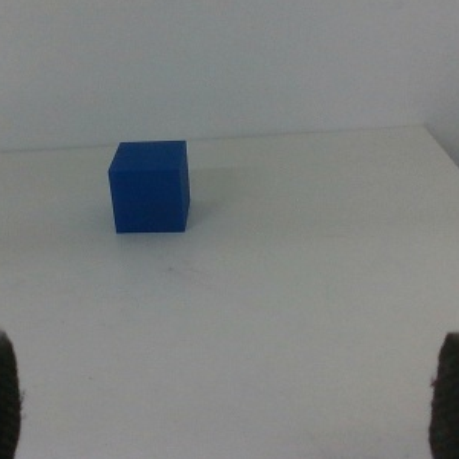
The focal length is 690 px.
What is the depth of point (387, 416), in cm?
32.1
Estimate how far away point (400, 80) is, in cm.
63.2
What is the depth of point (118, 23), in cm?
61.1
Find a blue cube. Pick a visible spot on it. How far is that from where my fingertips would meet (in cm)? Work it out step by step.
Where the fingertips would meet: pixel (223, 382), depth: about 11.9 cm
Blue cube: pixel (149, 167), depth: about 47.3 cm
Ahead = object depth - fingertip depth = 47.3 - 11.9 = 35.4 cm
Right of the fingertips: about -2.9 cm
Down from the fingertips: about -5.2 cm
Total distance = sqrt(ahead^2 + right^2 + down^2) = sqrt(35.4^2 + (-2.9)^2 + (-5.2)^2) = 35.9 cm
